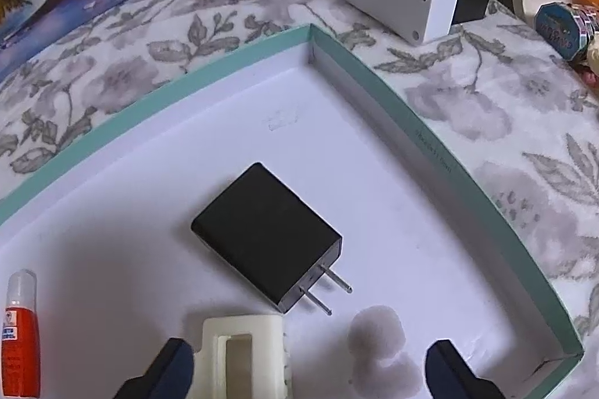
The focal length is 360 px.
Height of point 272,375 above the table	33 millimetres
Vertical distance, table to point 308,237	28 millimetres
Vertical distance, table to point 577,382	0 millimetres
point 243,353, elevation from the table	26 millimetres
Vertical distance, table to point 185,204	0 millimetres
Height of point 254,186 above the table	31 millimetres
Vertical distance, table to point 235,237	30 millimetres
